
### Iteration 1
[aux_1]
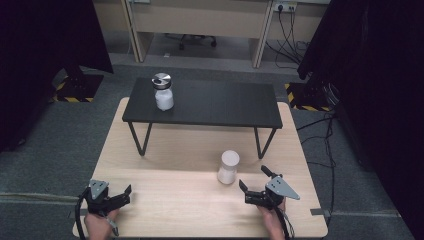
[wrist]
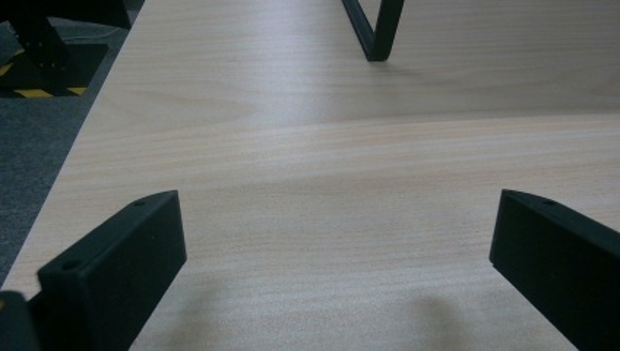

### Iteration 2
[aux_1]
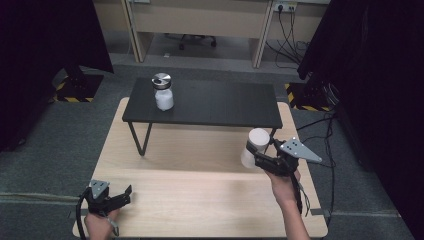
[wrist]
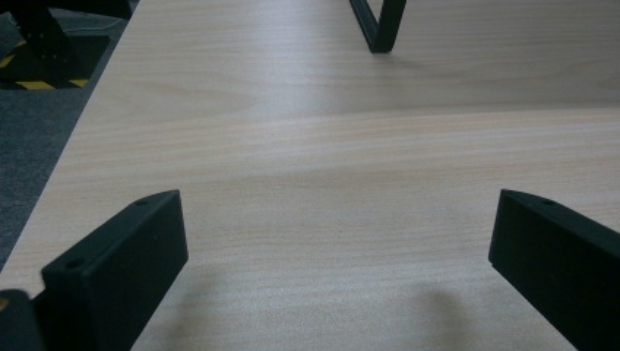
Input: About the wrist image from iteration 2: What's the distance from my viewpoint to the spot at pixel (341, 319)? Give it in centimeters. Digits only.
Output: 9.8
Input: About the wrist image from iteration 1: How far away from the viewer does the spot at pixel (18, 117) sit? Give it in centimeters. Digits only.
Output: 100.5
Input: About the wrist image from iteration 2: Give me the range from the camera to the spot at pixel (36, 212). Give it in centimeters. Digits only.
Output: 11.6
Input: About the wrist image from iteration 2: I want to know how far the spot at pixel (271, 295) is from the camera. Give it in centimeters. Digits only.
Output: 10.1
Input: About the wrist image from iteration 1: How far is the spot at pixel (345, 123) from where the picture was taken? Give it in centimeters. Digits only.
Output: 16.3
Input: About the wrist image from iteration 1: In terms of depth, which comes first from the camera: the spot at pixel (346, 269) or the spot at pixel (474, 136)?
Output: spot at pixel (346, 269)
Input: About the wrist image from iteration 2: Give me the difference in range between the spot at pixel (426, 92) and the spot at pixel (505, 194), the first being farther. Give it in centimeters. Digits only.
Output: 9.4
